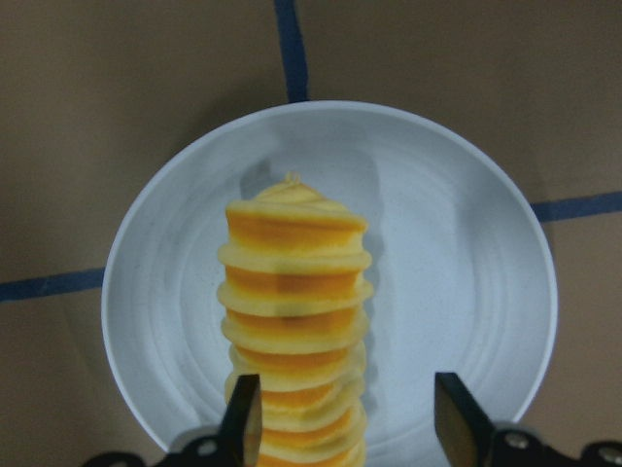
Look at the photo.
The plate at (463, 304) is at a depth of 22.3 cm.
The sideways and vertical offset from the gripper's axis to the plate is 6.2 cm right and 1.6 cm up.
